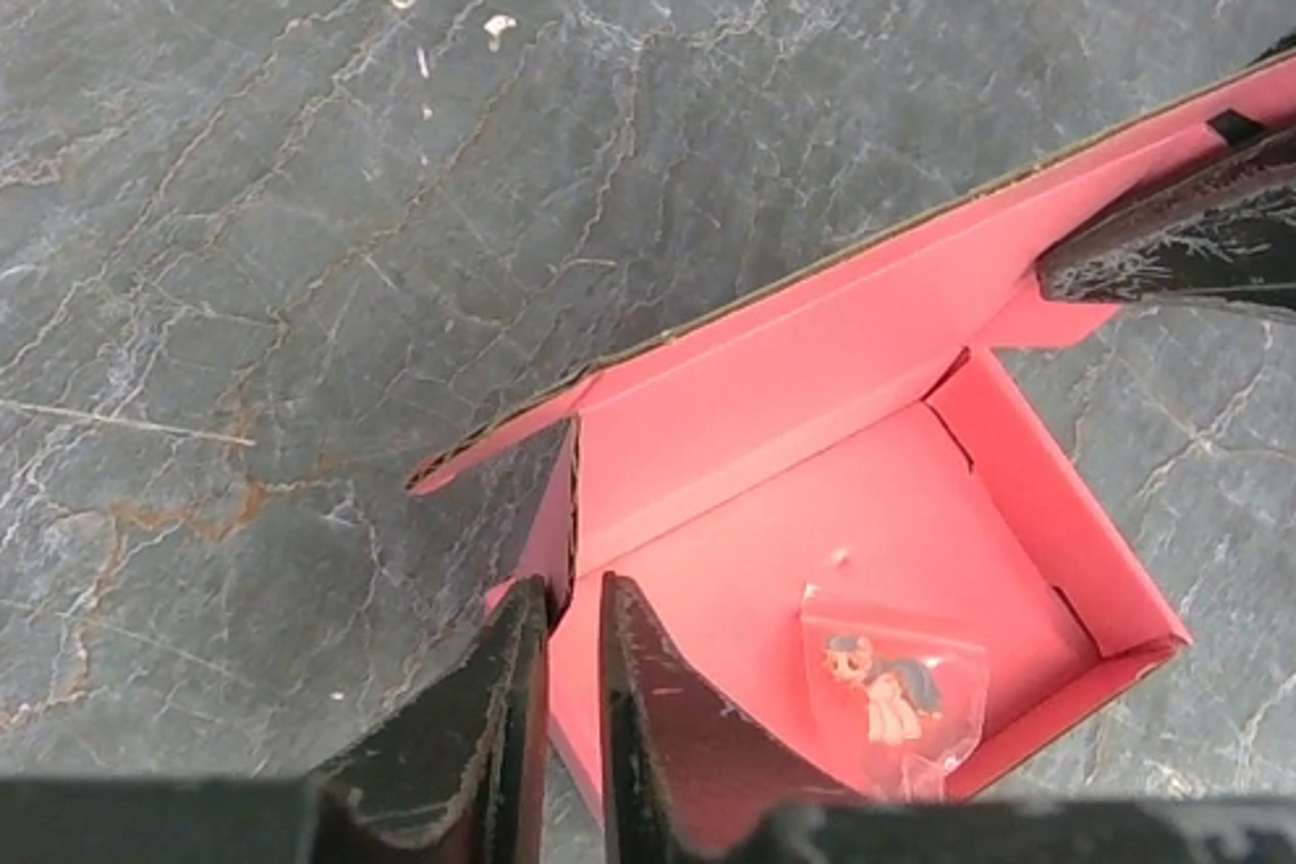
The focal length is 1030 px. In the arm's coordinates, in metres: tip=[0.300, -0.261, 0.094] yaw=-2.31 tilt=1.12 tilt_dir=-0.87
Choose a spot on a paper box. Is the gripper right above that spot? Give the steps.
Paper box: at (718, 524)
Spot straight below the gripper: (478, 646)
Offset right in the image ≈ 0.054 m
Offset up in the image ≈ 0.027 m
Image right, in the arm's axes = (cos(yaw), sin(yaw)) = (cos(-2.31), sin(-2.31)) = (-0.674, -0.739)
Image up, in the arm's axes = (-sin(yaw), cos(yaw)) = (0.739, -0.674)
Move = offset right × image right + offset up × image up = 0.054 × (-0.674, -0.739) + 0.027 × (0.739, -0.674) = (-0.016, -0.058) m
Goal = tip + move = (0.300, -0.261) + (-0.016, -0.058) = (0.284, -0.319) m
Length of the move = √((-0.016)² + (-0.058)²) = 0.060 m
Lined up (within 0.02 m)? 0.060 ≥ 0.02, so no
